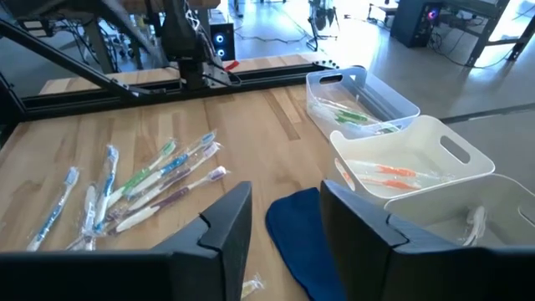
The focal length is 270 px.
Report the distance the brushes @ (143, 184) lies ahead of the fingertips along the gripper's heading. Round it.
That'd be 28 cm.

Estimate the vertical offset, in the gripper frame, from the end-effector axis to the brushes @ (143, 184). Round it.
The TCP, moving up or down in the gripper's frame to center on the brushes @ (143, 184), needs to go 15 cm down.

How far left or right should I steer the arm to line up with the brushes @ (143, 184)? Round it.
For the brushes @ (143, 184): 20 cm to the left.

